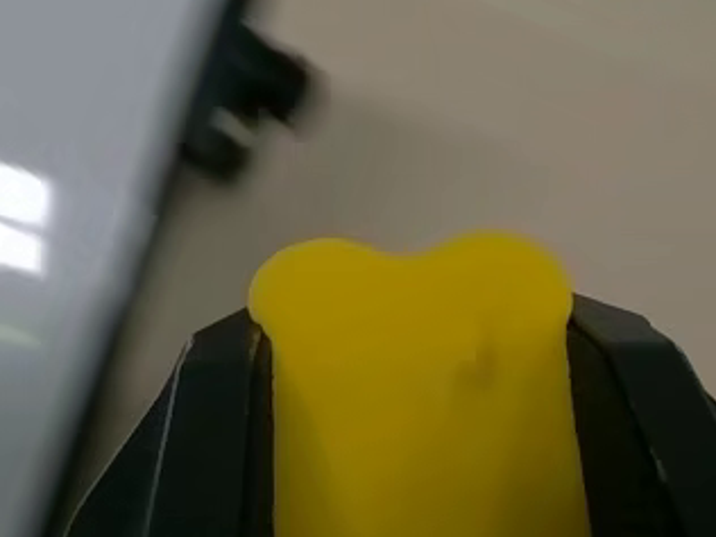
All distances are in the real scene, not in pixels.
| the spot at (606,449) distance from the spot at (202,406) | 4 centimeters |
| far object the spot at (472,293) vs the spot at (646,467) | The spot at (472,293) |
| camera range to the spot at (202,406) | 8 centimeters |
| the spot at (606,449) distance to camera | 8 centimeters |
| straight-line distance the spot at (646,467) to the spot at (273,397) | 4 centimeters |
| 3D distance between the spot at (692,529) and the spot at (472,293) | 3 centimeters |
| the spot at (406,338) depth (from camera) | 9 centimeters |
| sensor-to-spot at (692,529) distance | 6 centimeters |
